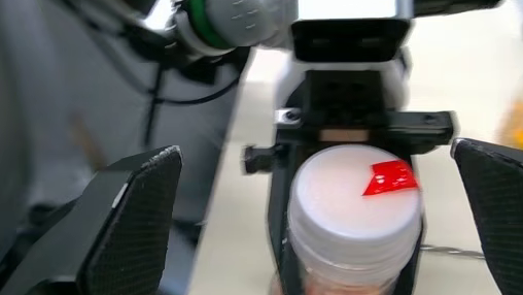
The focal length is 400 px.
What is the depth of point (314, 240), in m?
0.115
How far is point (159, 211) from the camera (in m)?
0.084
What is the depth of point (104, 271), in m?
0.061
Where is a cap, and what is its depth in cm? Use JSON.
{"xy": [354, 236], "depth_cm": 10.9}
